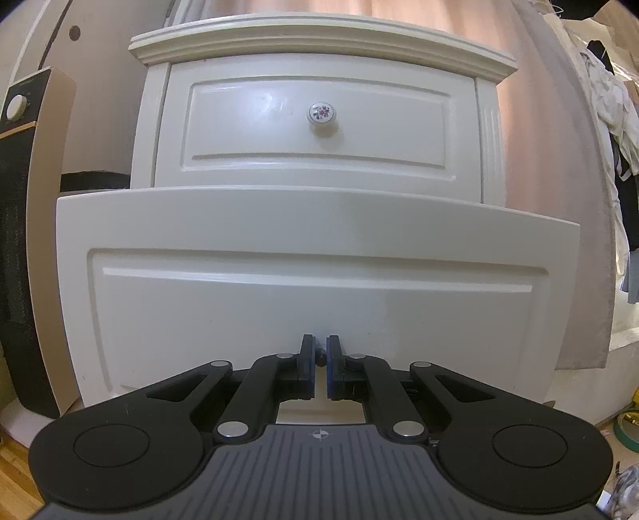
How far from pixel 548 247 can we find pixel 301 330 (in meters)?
0.165

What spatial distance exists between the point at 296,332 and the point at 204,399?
0.085m

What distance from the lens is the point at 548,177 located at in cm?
70.4

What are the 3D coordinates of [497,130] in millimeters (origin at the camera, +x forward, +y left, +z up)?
(306, -231, 181)

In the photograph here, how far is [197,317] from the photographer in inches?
6.00

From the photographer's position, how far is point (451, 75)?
0.297 m

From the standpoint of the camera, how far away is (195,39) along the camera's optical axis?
258mm

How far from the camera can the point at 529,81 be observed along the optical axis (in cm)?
67.4

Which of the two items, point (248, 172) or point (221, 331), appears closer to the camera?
point (221, 331)

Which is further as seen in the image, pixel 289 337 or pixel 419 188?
pixel 419 188

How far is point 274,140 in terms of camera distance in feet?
1.005

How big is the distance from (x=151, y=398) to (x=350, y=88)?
1.140ft

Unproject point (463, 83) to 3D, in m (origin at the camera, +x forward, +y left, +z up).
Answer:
(0.298, -0.186, 0.242)

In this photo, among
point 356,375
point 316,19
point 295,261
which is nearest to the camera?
point 356,375

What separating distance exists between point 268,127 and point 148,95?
17.2 cm

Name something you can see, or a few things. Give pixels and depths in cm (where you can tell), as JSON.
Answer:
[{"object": "nightstand", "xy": [489, 132], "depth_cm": 30.6}, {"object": "small dark knob", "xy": [320, 352]}]

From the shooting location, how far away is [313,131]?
1.003 feet

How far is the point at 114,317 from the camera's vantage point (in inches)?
6.00
